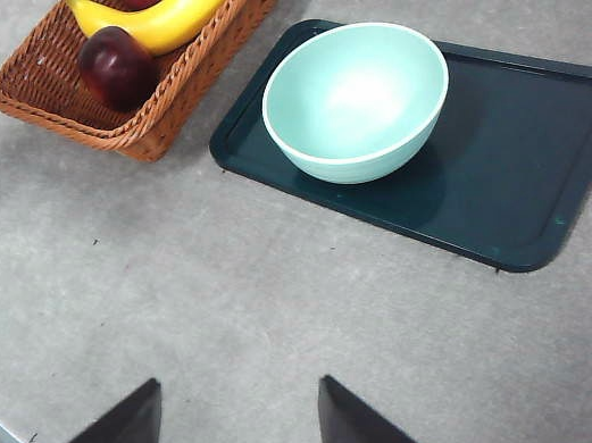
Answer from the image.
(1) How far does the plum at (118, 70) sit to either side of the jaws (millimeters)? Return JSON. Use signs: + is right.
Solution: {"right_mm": -100}
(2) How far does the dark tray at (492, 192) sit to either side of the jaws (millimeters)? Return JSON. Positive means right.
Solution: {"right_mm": 166}
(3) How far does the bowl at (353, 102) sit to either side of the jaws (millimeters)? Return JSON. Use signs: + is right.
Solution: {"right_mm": 88}
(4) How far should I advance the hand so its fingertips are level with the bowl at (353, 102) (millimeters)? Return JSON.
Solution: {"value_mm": 305}
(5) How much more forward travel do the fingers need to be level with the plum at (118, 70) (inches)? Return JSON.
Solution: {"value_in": 14.2}
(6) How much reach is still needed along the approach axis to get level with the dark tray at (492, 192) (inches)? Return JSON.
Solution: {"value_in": 9.0}
